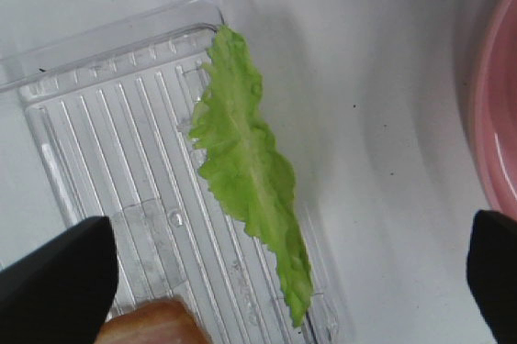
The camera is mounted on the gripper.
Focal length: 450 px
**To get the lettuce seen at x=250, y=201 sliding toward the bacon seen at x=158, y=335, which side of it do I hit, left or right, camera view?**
Right

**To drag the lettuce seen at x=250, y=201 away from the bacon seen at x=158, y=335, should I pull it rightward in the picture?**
Yes

